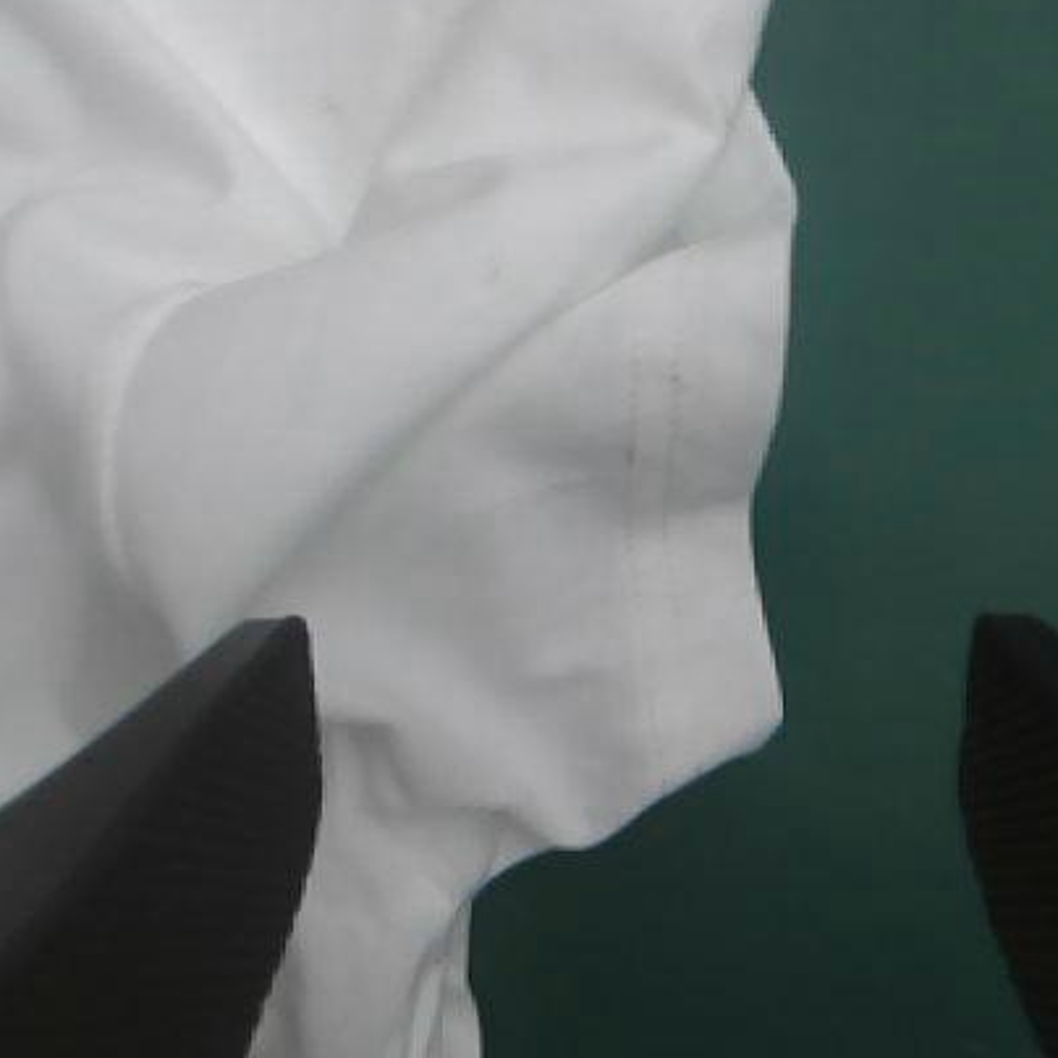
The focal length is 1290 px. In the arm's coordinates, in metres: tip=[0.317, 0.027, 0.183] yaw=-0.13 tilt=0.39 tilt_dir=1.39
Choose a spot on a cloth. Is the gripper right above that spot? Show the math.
Cloth: at (291, 200)
Where the gripper would land: (611, 582)
Gap right in the image ≈ -0.057 m
Gap up in the image ≈ 0.062 m
Image right, in the arm's axes = (cos(yaw), sin(yaw)) = (cos(-0.13), sin(-0.13)) = (0.992, -0.130)
Image up, in the arm's axes = (-sin(yaw), cos(yaw)) = (0.130, 0.992)
Move = gap right × image right + gap up × image up = -0.057 × (0.992, -0.130) + 0.062 × (0.130, 0.992) = (-0.048, 0.069) m
Goal = tip + move = (0.317, 0.027) + (-0.048, 0.069) = (0.269, 0.096) m
Length of the move = √((-0.048)² + 0.069²) = 0.084 m
Lined up (within 0.02 m)? 0.084 ≥ 0.02, so no
